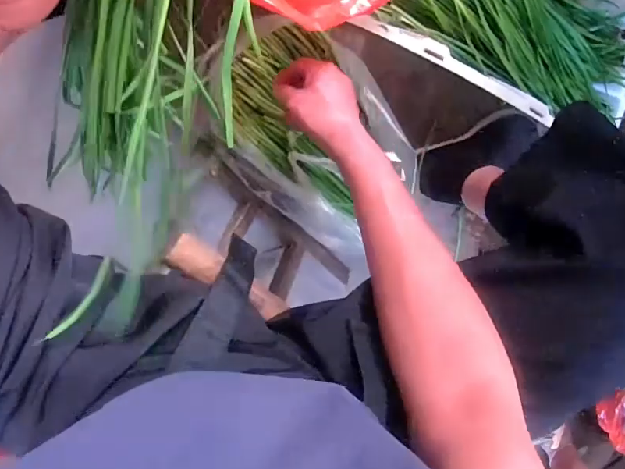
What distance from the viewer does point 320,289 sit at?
0.684m

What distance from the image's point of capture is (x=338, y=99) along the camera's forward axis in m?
0.437

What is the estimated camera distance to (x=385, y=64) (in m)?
0.608

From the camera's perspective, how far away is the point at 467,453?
10.12 inches

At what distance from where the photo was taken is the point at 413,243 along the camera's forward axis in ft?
1.162

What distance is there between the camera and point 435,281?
1.103 feet
